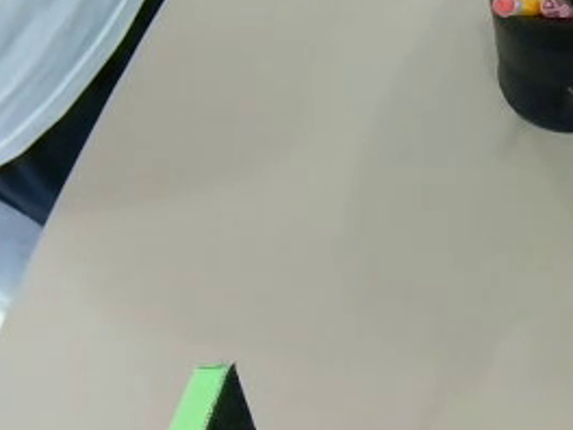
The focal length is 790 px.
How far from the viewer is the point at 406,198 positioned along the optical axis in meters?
0.41

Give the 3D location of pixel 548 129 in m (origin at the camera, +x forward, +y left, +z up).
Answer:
(0.400, -0.138, 0.045)

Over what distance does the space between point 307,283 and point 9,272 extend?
1.44 metres

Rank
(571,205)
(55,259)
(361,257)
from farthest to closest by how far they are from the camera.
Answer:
(55,259), (361,257), (571,205)

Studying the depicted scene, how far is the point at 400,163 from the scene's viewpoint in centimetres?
42.2

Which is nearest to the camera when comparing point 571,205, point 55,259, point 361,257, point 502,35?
point 502,35

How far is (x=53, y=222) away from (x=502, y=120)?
279 mm

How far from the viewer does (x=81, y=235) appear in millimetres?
472

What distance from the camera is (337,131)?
1.449 ft

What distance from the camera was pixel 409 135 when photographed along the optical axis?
426 millimetres

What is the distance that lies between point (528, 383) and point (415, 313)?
2.60 inches

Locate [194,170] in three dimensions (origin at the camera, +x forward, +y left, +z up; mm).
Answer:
(463, 55, 25)

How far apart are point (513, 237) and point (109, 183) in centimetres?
24.5

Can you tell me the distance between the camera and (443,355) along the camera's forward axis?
0.37 meters

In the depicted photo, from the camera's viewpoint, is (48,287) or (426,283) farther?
(48,287)

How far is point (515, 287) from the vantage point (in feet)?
1.23

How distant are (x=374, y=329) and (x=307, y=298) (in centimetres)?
4.0

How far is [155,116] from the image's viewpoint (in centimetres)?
48.8

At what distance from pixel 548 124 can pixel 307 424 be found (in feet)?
0.66

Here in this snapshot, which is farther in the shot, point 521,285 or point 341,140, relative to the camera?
point 341,140

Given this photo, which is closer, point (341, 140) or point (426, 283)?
point (426, 283)

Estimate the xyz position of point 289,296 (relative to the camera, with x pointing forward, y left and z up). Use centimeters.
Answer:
(41.3, -0.1, -4.3)

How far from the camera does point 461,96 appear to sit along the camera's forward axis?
425 millimetres
